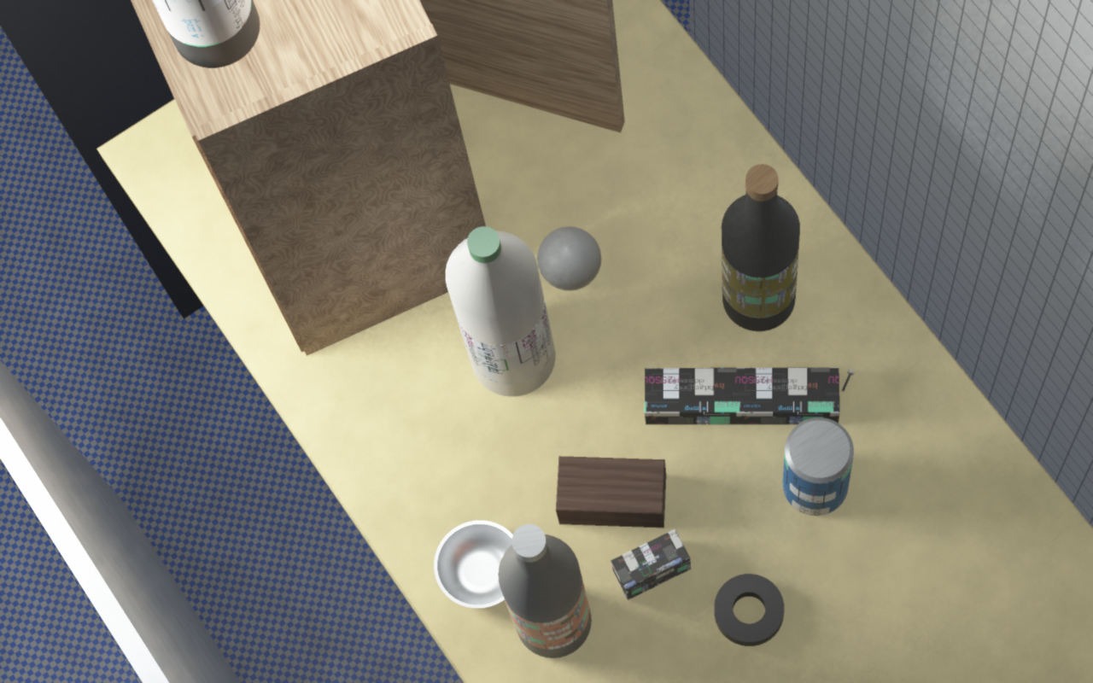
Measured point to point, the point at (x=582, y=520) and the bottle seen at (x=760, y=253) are one foot apart.
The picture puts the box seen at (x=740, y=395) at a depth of eight feet.
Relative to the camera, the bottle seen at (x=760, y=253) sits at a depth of seven feet.
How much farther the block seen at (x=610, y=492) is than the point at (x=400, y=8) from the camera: one foot.
